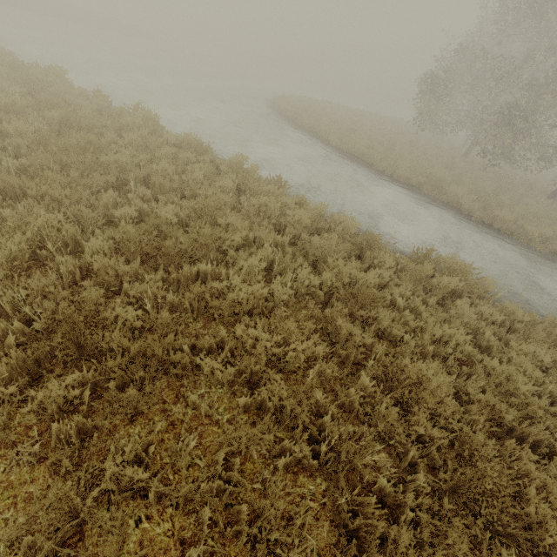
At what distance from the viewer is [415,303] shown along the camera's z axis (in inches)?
202

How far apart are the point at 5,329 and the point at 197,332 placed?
6.48ft

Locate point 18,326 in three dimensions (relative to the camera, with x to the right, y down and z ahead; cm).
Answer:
(-275, 51, 295)

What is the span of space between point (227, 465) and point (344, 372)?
1869 mm

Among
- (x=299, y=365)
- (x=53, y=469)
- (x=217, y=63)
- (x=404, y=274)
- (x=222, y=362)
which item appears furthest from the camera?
(x=217, y=63)

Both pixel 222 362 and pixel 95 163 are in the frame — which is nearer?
pixel 222 362

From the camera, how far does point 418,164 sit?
1427 centimetres

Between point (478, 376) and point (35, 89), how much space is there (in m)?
13.5

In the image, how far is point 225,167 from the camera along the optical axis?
7930 mm

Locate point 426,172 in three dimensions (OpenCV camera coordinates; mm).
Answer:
(7384, -5262, 13859)

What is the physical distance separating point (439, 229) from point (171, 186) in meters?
8.84

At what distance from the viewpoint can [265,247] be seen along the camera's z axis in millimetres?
5031

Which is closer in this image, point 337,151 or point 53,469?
point 53,469

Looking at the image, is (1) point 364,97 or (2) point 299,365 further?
(1) point 364,97

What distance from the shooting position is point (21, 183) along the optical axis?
453 cm

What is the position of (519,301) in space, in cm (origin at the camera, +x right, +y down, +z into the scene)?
(610, 58, 706)

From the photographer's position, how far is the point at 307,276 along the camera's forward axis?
14.9ft

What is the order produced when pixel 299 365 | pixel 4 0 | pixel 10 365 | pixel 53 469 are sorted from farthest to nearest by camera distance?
1. pixel 4 0
2. pixel 299 365
3. pixel 10 365
4. pixel 53 469

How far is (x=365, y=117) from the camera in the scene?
26109mm

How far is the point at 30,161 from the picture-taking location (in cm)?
523

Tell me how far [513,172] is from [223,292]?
1046 inches

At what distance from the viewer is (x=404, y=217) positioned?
9898 millimetres
